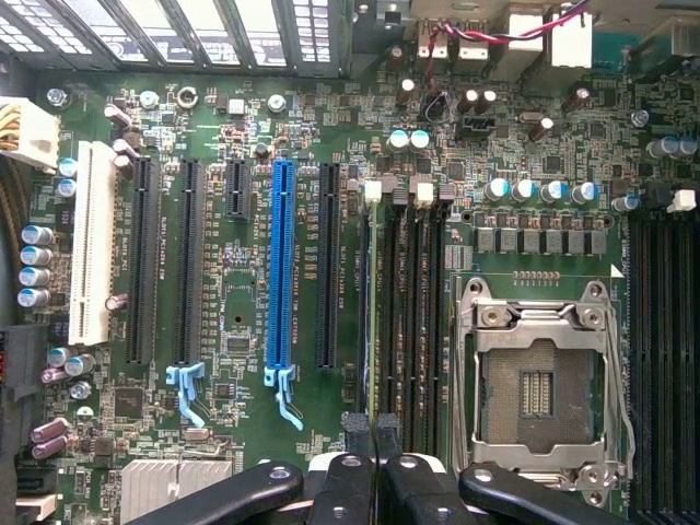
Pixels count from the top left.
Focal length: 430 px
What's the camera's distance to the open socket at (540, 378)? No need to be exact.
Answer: 20 centimetres.
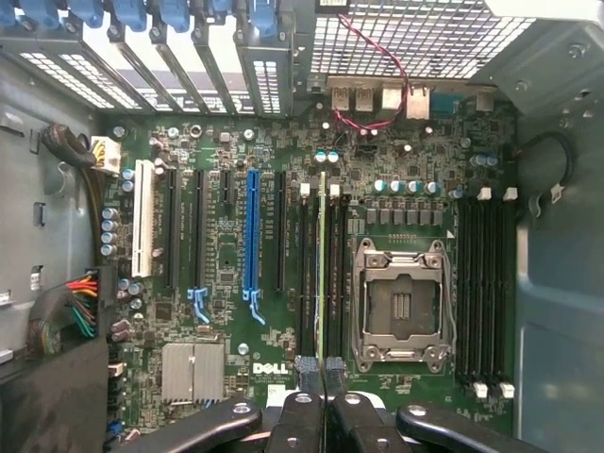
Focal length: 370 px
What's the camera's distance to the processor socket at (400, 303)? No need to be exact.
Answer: 29 centimetres.
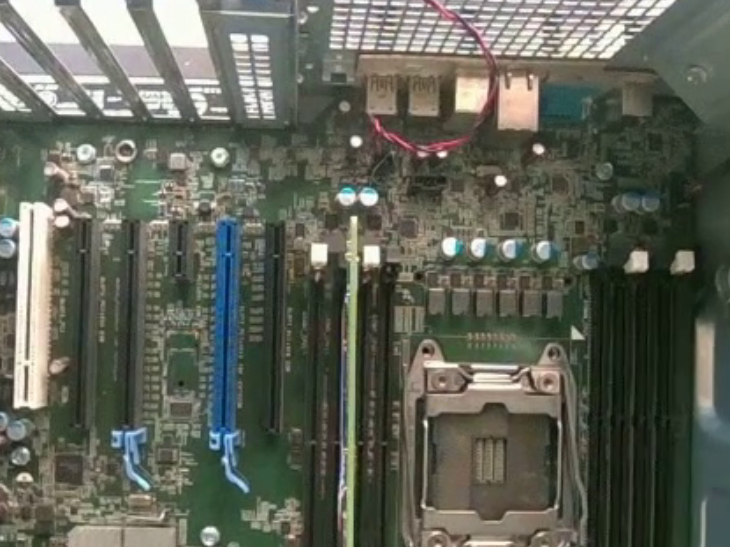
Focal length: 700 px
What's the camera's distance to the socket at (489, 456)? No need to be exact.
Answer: 30 centimetres.
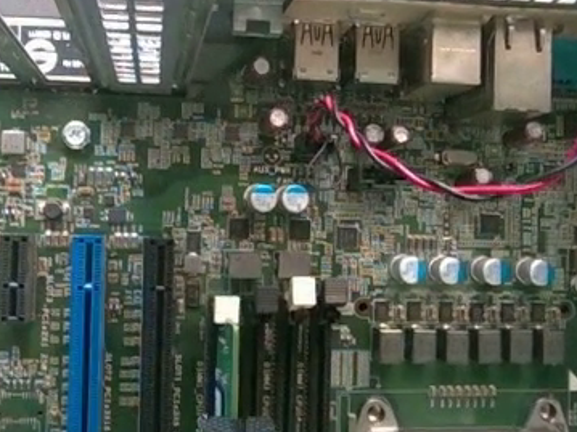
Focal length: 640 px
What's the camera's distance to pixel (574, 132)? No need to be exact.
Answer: 22 centimetres.
